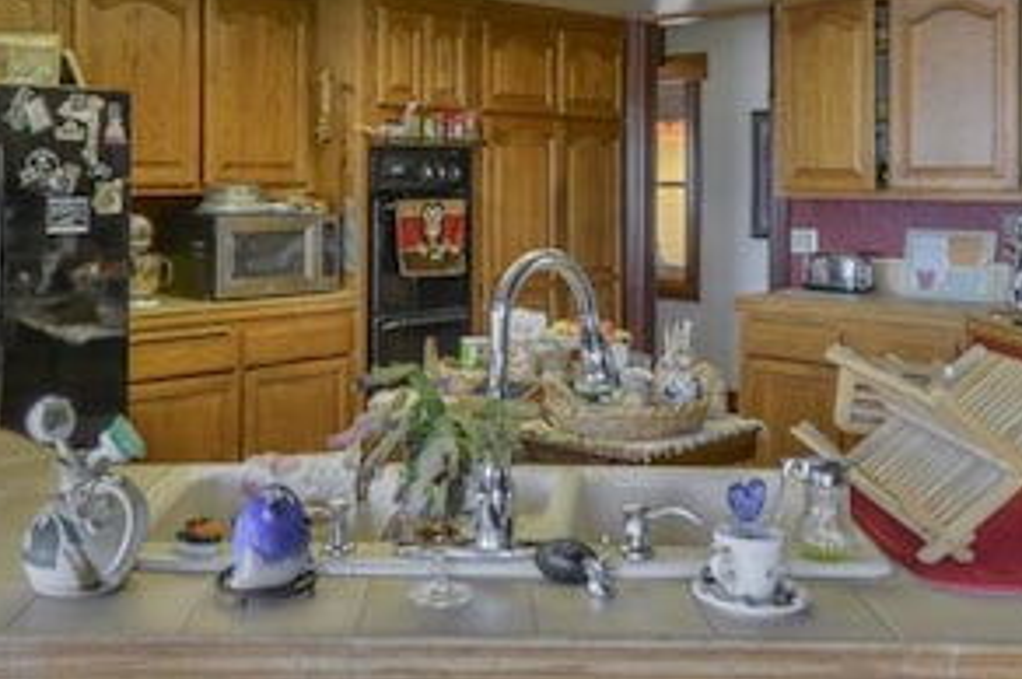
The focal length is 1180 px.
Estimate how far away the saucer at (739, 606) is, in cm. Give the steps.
Endpoints: (691, 593), (809, 602)
Physical span: about 11.9 cm
Apparent span = sqrt((809 - 691)^2 + (602 - 593)^2) = 118 px
Depth = focal length * physical span / apparent span = 1180 * 11.9 / 118 = 119.0 cm
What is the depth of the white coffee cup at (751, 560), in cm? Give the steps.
Endpoints: (746, 530), (746, 602)
Physical span: about 7.2 cm
Apparent span = 602 - 530 = 72 px
Depth = focal length * physical span / apparent span = 1180 * 7.2 / 72 = 118.0 cm
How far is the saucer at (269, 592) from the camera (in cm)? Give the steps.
Endpoints: (216, 586), (317, 584)
Physical span: about 10.4 cm
Apparent span = sqrt((317 - 216)^2 + (586 - 584)^2) = 101 px
Depth = focal length * physical span / apparent span = 1180 * 10.4 / 101 = 121.5 cm
